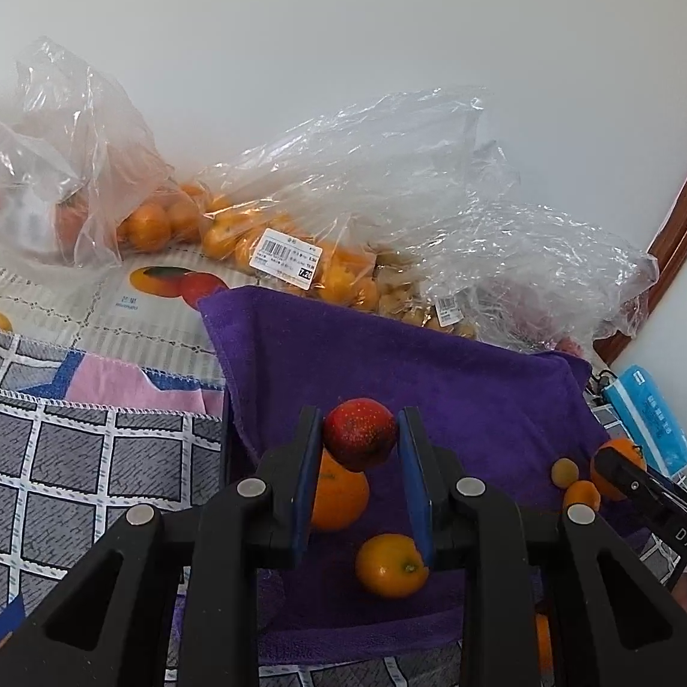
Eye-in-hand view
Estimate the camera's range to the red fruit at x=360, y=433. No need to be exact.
11 cm
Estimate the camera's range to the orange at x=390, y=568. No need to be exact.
13 cm
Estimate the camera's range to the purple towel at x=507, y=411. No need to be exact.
30 cm
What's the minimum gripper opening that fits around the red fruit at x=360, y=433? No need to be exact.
2 cm
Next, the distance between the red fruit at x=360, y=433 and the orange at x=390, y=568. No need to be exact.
7 cm
